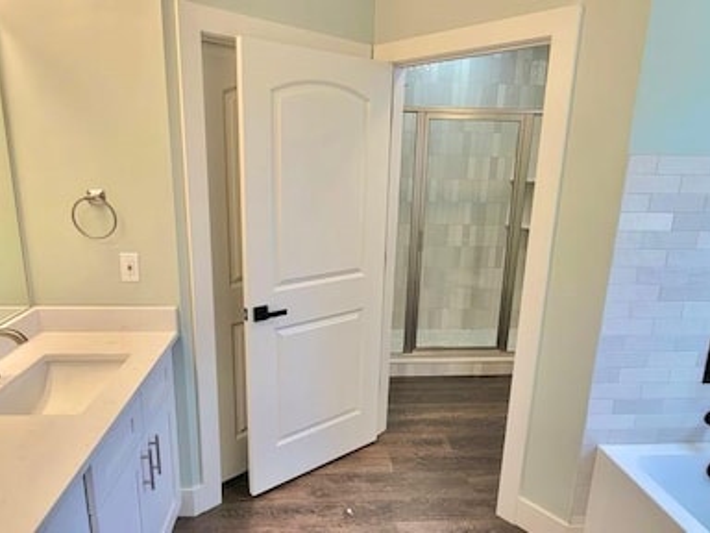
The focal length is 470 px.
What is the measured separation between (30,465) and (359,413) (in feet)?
5.47

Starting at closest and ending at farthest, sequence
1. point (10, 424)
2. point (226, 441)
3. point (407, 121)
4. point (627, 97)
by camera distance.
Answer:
point (10, 424) < point (627, 97) < point (226, 441) < point (407, 121)

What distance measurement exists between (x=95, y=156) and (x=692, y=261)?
2.11 m

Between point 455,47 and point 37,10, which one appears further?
point 455,47

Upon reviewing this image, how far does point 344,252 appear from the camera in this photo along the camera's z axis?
85.4 inches

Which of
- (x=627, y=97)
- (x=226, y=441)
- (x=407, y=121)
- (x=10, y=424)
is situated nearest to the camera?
(x=10, y=424)

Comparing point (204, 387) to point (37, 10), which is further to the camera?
point (204, 387)

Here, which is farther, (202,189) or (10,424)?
(202,189)

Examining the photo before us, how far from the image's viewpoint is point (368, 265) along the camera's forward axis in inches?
90.2

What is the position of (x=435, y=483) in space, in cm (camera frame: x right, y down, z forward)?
(39, 106, 230)

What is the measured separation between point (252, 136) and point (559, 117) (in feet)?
3.61

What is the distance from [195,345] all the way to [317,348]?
56 cm

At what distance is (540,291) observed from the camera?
1.79 m

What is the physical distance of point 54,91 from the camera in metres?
1.63

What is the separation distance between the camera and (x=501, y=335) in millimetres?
3617

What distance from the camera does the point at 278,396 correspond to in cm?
209

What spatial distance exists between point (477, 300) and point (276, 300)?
2.06 meters

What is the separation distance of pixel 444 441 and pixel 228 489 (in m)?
1.20

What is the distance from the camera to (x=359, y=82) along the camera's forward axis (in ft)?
6.70

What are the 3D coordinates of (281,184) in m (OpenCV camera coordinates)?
(-0.30, -0.33, 1.88)

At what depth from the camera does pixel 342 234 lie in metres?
2.14

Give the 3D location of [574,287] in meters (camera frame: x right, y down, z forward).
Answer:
(0.78, 0.08, 1.72)

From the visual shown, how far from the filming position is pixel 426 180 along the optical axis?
10.9ft
